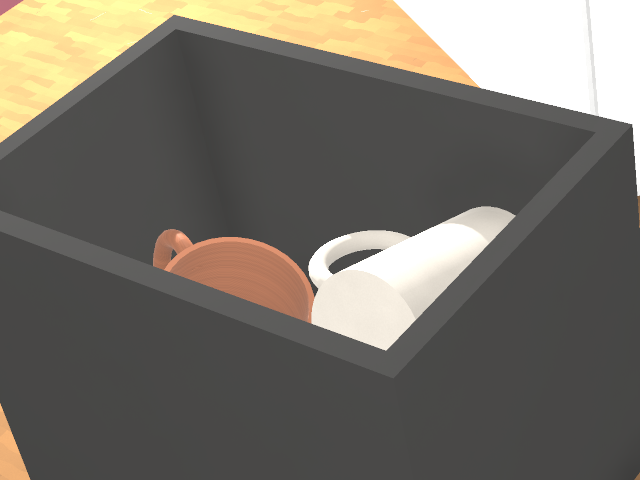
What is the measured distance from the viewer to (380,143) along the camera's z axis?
2.882 ft

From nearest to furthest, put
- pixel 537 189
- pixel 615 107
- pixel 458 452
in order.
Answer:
pixel 458 452, pixel 537 189, pixel 615 107

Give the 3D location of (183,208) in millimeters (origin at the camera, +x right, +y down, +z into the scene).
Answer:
(-82, -19, 978)

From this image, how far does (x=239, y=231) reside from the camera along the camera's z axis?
1.01 meters

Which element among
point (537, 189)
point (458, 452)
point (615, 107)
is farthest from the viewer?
point (615, 107)

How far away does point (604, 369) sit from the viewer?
2.699 ft

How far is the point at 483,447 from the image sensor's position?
0.74 meters

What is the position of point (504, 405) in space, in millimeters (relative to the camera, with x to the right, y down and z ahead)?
(85, 76, 745)

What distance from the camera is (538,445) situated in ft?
2.57

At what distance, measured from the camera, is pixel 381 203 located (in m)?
0.91

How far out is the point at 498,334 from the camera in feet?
2.37

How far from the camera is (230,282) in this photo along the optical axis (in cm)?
87.7

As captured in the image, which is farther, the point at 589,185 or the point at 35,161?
the point at 35,161

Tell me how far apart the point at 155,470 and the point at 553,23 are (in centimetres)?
41.2

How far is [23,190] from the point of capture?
34.22 inches

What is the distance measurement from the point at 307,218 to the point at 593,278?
0.738 ft

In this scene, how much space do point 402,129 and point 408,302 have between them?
14.8 centimetres

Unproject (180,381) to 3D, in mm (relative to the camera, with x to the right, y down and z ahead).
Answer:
(-66, 67, 772)

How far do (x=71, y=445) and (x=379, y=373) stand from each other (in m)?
0.28

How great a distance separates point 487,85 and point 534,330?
49.8 centimetres

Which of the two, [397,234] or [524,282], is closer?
[524,282]

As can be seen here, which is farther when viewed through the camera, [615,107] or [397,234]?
[615,107]

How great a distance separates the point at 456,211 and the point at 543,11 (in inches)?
9.67
